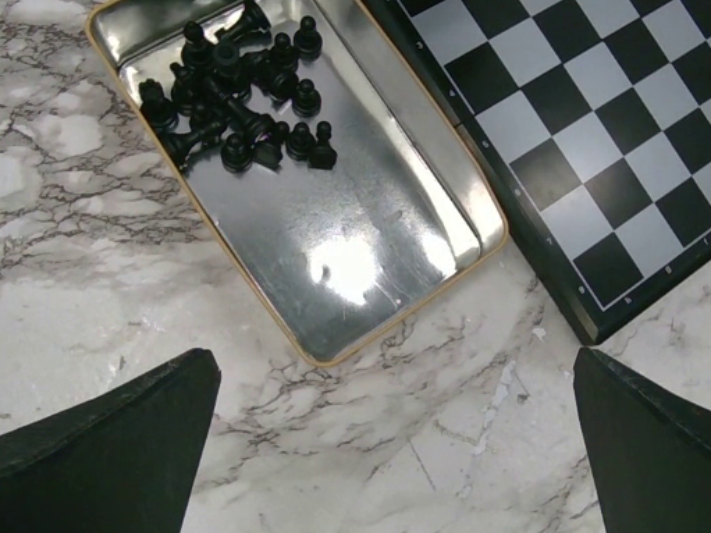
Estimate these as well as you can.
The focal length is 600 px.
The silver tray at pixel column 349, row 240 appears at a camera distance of 0.321 m.
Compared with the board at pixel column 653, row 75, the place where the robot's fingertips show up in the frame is lower.
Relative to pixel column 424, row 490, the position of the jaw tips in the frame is higher.
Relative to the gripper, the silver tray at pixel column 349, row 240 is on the left.
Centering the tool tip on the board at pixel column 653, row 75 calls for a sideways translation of 0.146 m right.
